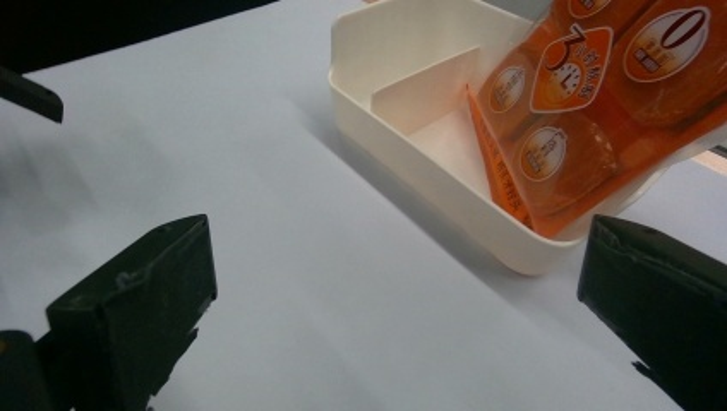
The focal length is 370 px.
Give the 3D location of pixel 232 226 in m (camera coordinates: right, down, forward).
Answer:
(-0.096, 0.016, 0.273)

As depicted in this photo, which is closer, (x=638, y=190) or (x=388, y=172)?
(x=638, y=190)

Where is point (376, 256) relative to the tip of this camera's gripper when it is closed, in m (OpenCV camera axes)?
(0.000, 0.029, 0.145)

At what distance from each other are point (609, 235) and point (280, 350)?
0.620 ft

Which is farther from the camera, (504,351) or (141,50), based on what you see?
(141,50)

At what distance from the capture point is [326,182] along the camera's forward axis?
0.302 m

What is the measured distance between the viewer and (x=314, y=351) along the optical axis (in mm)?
217

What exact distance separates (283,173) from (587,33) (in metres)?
0.232

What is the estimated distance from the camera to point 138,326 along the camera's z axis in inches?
2.37

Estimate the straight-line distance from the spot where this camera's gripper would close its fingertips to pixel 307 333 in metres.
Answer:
0.138

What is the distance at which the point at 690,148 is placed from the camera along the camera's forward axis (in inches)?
7.12

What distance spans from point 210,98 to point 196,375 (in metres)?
0.268

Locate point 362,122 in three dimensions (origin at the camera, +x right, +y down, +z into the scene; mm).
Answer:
(0, -63, 286)

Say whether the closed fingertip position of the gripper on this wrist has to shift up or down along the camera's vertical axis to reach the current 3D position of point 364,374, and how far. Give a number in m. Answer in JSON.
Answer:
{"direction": "down", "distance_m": 0.089}

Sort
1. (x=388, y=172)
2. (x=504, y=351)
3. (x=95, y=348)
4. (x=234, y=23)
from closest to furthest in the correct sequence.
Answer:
1. (x=95, y=348)
2. (x=504, y=351)
3. (x=388, y=172)
4. (x=234, y=23)

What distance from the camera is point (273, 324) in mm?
227

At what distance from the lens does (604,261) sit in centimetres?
7.7

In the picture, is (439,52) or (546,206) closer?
(546,206)

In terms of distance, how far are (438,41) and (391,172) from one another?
0.481ft

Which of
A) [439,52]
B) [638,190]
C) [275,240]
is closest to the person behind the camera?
[638,190]

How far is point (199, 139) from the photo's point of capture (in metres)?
0.333

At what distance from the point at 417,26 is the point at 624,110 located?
8.09 inches

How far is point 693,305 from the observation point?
6.1 cm

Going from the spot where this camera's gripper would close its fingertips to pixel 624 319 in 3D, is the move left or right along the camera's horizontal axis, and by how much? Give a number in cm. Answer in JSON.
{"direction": "right", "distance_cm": 4.3}

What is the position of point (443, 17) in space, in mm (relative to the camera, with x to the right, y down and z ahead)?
(74, -172, 341)

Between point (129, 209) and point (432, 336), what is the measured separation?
0.784 ft

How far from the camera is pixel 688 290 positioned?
61mm
